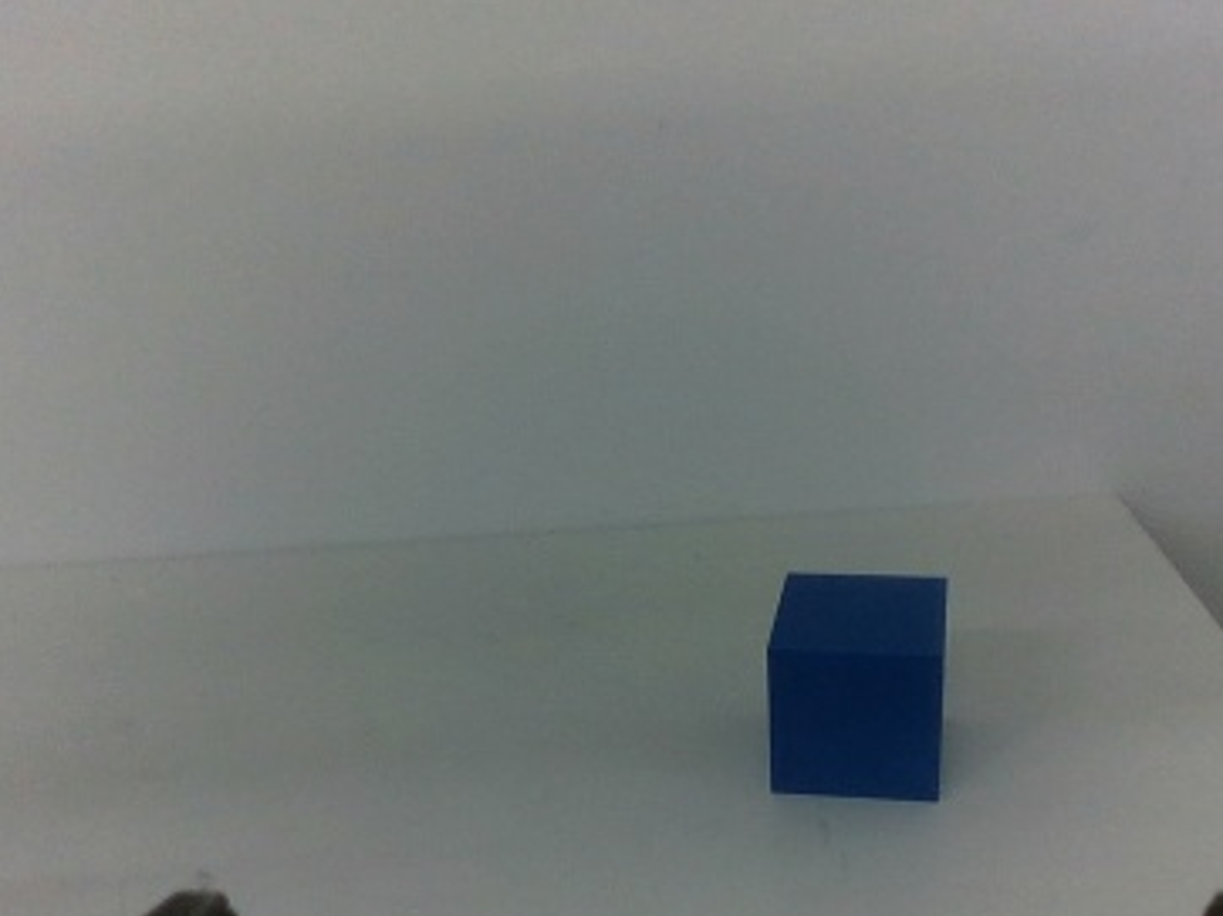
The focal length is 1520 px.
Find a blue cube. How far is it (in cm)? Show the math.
Pixel: (859, 684)
Endpoints: (853, 796), (859, 577)
Apparent size = √((859 - 853)² + (796 - 577)²) = 219 px
Physical size ≈ 6.8 cm
Depth = focal length × physical size / apparent size = 1520 × 6.8 / 219 = 47.2 cm
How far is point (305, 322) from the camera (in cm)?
61.4
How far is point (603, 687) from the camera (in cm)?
53.8
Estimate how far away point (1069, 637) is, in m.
0.545
